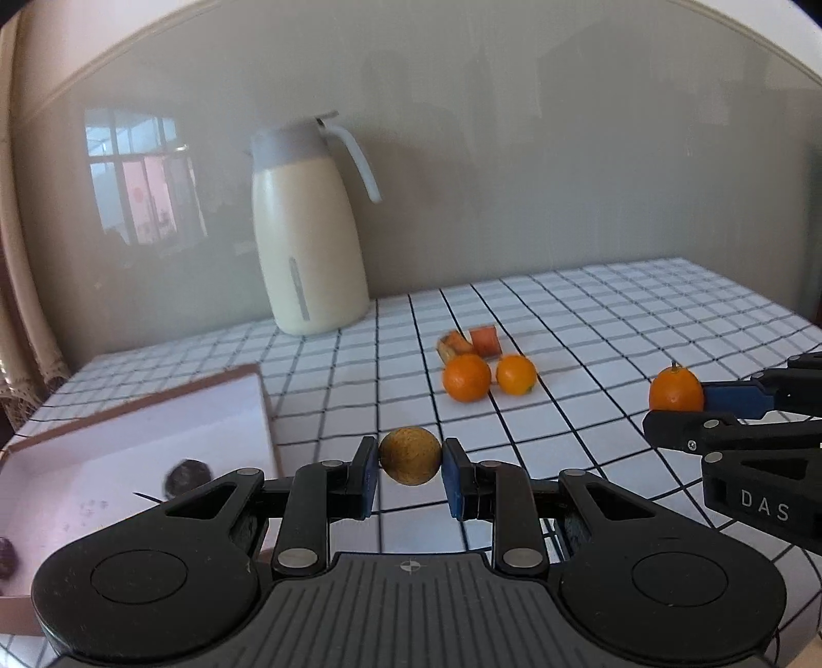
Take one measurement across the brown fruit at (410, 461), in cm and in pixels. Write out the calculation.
True span ≈ 2.3 cm
Edges: (410, 427), (410, 485)
Span in the image = 485 - 427 = 58 px
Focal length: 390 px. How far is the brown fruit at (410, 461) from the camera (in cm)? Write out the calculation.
Distance from the camera = focal length · true span / span in the image = 390 · 2.3 / 58 = 15.5 cm
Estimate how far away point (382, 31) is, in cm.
41.2
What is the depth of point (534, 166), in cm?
52.0
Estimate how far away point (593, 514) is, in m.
0.072
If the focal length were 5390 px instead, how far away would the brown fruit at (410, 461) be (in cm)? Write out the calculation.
Distance from the camera = focal length · true span / span in the image = 5390 · 2.3 / 58 = 213.7 cm
